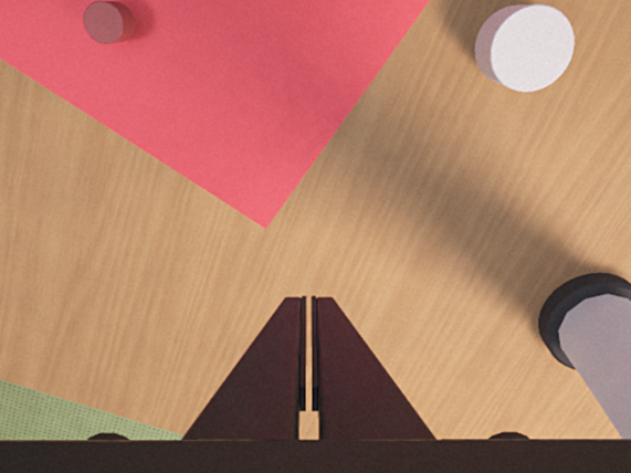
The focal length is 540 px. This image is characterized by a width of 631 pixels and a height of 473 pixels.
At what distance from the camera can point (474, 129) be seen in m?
0.417

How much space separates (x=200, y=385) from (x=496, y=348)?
28.1 centimetres

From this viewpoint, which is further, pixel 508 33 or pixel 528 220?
pixel 528 220

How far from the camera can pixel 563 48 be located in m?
0.353

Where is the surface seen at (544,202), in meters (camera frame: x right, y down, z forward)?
(0.186, -0.027, 0.438)

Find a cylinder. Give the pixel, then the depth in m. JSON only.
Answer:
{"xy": [525, 46], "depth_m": 0.354}

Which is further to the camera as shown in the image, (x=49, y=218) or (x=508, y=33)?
(x=49, y=218)

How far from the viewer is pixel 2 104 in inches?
16.39

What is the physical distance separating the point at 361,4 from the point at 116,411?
0.436m

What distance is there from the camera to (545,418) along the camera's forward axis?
1.716 ft

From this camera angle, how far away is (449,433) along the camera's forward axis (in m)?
0.533

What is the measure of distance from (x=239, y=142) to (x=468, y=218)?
197mm

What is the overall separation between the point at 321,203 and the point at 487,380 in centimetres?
23.6

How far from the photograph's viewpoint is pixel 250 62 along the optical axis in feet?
1.313

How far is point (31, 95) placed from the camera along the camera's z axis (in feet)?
1.356

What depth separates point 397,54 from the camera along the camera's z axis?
396mm

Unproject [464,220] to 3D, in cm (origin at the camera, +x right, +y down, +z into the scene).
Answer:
(12.4, -1.3, 44.6)
